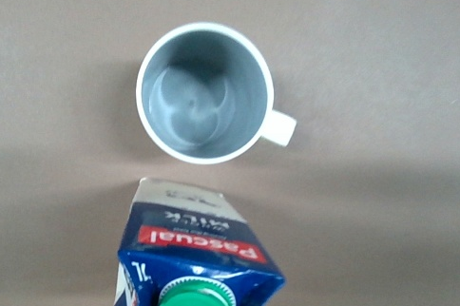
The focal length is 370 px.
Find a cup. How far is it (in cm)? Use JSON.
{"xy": [204, 88], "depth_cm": 30.8}
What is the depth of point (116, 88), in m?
0.305
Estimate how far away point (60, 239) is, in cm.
32.7
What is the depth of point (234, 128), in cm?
28.8
